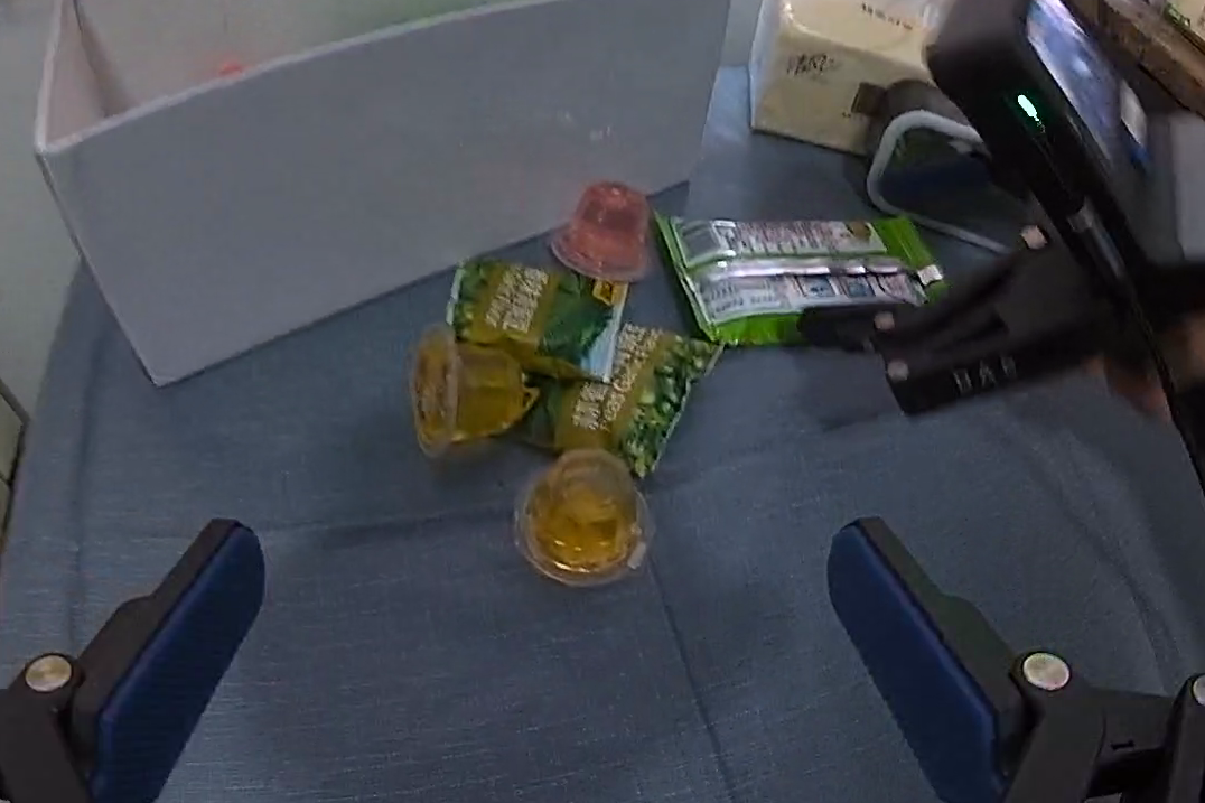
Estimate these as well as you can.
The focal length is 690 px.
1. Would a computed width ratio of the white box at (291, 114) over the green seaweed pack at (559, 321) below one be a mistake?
Yes.
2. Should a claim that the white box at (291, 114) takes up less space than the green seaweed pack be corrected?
Yes.
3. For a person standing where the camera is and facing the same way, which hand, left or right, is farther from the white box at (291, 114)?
Right.
